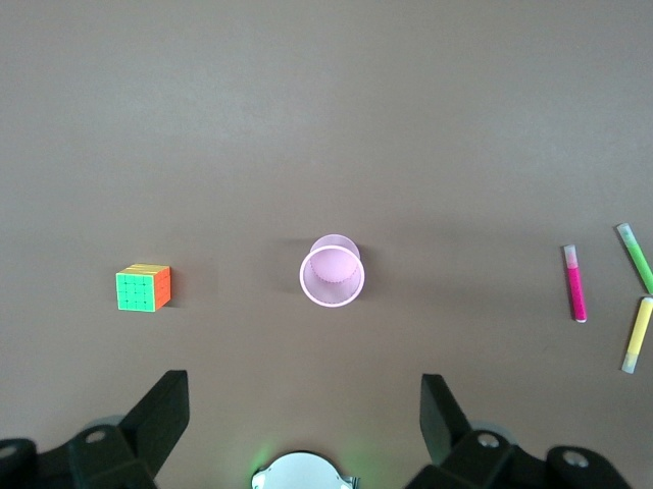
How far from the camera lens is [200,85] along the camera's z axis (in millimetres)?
597

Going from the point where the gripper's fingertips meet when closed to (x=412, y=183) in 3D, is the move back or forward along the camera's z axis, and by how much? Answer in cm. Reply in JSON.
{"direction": "forward", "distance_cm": 45.0}

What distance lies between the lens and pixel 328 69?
0.585 meters

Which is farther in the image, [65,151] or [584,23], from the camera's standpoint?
[65,151]

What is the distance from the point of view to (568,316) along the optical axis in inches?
25.53

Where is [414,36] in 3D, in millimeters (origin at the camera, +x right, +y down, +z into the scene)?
(124, -309, 569)

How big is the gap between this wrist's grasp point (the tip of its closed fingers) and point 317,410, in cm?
58.8

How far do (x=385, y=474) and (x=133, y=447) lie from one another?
2.401 ft

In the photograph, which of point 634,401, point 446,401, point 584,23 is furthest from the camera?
point 634,401

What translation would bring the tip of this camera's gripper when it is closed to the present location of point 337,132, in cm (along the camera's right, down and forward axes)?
(2.2, -24.0, 44.0)

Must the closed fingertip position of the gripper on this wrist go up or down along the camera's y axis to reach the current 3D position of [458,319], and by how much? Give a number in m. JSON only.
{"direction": "down", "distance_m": 0.056}

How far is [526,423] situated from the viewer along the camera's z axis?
693 mm

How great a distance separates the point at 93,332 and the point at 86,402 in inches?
5.70

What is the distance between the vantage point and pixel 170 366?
70.2 cm

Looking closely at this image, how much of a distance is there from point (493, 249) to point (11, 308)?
83.1cm

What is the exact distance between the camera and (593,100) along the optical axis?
57.6 cm

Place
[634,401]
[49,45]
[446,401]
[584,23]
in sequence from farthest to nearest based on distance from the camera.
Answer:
[634,401]
[49,45]
[584,23]
[446,401]

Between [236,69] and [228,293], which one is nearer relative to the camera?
[236,69]

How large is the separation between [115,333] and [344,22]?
0.635m

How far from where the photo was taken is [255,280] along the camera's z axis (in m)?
0.660

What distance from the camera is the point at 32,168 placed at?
25.03 inches

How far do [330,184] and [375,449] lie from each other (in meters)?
0.486

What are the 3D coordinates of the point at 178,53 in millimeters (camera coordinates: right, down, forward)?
(-227, -294, 589)

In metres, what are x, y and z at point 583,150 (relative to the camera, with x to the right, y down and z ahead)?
(0.383, -0.149, 0.591)

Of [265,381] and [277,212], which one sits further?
[265,381]

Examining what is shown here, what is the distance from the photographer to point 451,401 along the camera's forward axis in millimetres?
125

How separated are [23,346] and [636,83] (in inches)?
42.80
